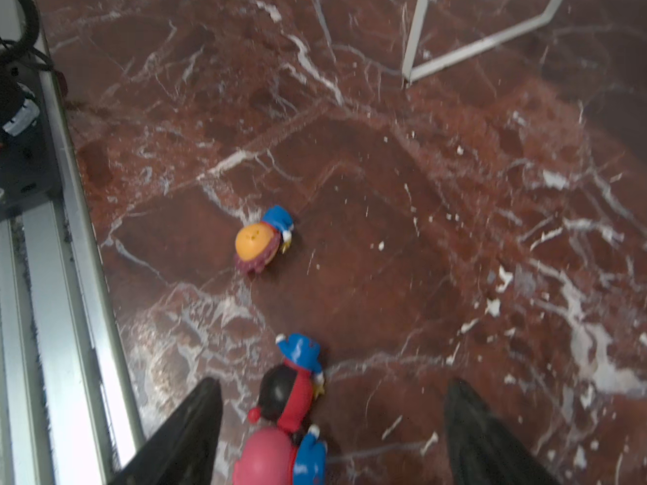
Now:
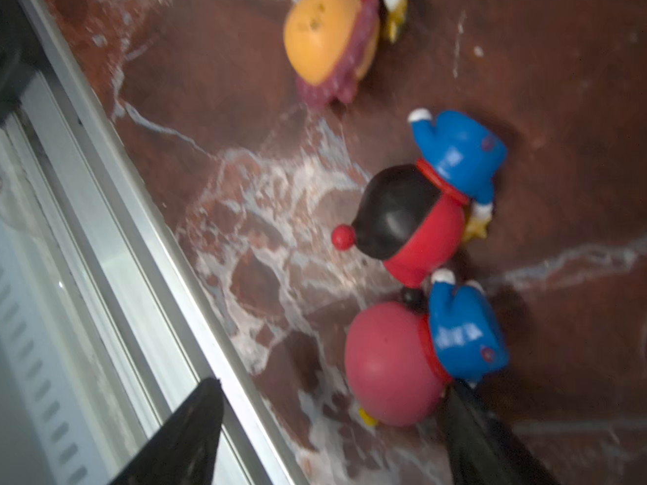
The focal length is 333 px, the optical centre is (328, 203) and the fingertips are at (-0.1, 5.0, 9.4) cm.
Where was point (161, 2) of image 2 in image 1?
[165, 195]
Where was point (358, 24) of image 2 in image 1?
[270, 242]
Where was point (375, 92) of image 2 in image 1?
[271, 271]
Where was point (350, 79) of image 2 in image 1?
[262, 263]
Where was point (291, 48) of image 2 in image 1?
[238, 242]
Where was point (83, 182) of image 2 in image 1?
[53, 281]
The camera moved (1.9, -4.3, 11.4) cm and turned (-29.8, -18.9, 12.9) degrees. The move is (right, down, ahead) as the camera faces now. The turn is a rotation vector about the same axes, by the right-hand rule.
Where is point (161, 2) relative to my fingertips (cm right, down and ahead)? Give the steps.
Same point in image 1: (165, 195)
Lens distortion: small
With the camera's turn undone = (165, 195) rotated by (29.8, 18.9, -12.9) degrees = (257, 41)
Parallax in x = 257 - 161 = 96 px
Pixels from centre = 257 - 328 = -71 px
Depth = (focal length * move right - pixels from centre * move ahead) / parallax = (333 * 1.9 - (-71) * 11.4) / 96 = (632.7 - (-809.4)) / 96 = 1442.1 / 96 = 15.0 cm
Right of the camera ~ -7.5 cm
Down from the camera ~ -8.5 cm
Offset = (right, down, depth) - fingertips = (-7.5, -8.5, 15.0) - (-0.1, 5.0, 9.4) = (-7.4, -13.5, 5.6) cm
Is that point where the fingertips would close? no
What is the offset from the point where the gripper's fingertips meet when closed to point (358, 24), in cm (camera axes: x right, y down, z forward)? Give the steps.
Same point in image 1: (270, 242)
Lens distortion: small, but non-square pixels can throw off triangulation
Depth by eye ~ 9.1 cm
Right of the camera ~ 0.8 cm
Down from the camera ~ -4.6 cm
Offset = (right, down, depth) - fingertips = (0.8, -4.6, 9.1) - (-0.1, 5.0, 9.4) = (0.9, -9.6, -0.3) cm
Is that point where the fingertips would close? no
